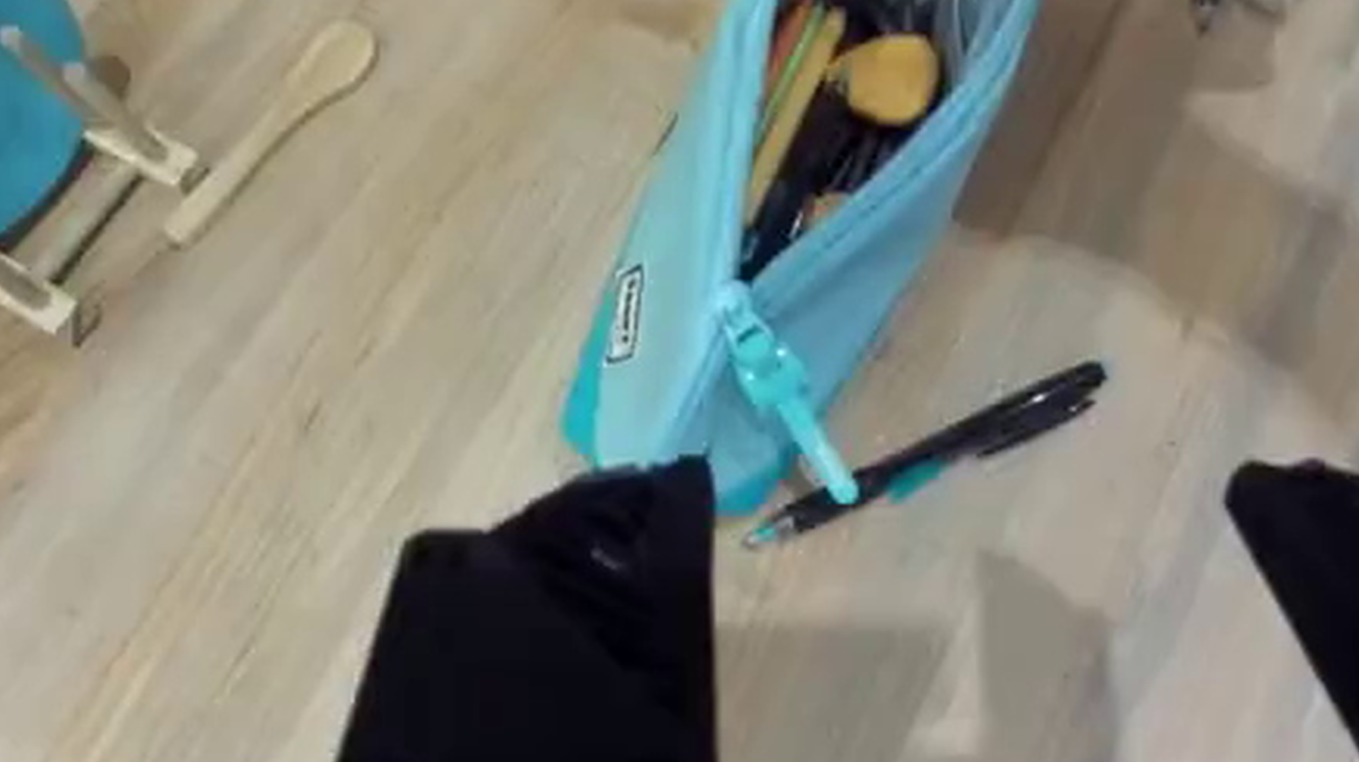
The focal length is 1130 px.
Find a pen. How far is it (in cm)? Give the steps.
Position in the image: (931, 455)
Endpoints: (750, 546), (1106, 375)
Size in pixels = sqrt((1106 - 750)^2 + (546 - 375)^2) = 395 px
True size ≈ 14.3 cm
Depth = focal length * true size / size in pixels = 1130 * 14.3 / 395 = 40.9 cm
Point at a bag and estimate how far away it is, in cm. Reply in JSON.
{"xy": [803, 175], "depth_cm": 40.4}
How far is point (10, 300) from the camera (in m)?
0.395
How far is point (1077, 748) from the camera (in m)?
0.382
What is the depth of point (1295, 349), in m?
0.425
